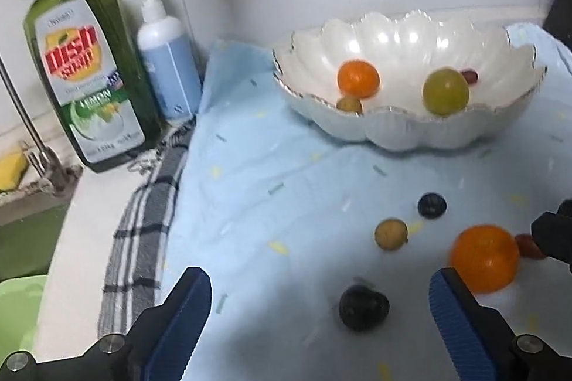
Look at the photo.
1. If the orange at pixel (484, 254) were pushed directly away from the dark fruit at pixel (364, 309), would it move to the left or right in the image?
right
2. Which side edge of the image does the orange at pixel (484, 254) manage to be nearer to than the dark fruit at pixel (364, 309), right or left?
right
